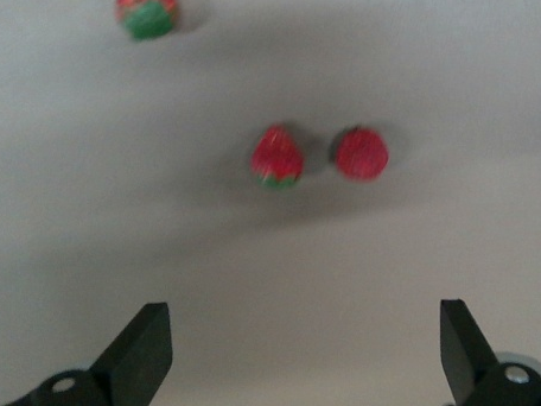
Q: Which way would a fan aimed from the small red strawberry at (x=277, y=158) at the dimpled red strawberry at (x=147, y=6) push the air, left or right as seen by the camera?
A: Left
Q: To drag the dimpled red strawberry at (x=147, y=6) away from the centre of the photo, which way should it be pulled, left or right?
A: Left
